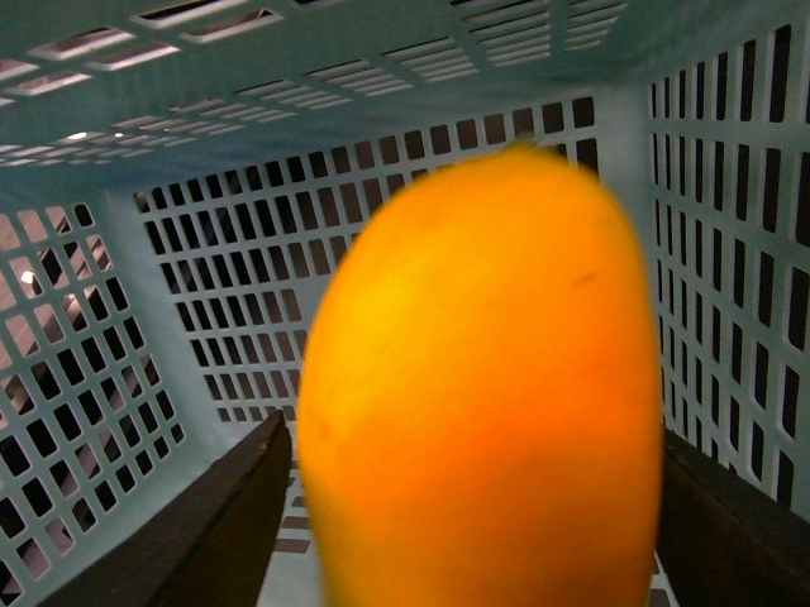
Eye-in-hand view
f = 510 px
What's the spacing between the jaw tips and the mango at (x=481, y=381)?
about 1.3 inches
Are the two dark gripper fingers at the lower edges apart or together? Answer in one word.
Apart
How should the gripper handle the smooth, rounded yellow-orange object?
Grip it gently around its sides so it isn't bruised or dropped.
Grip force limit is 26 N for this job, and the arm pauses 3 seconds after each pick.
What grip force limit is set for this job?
26 N
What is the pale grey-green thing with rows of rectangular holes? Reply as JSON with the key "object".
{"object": "plastic basket"}
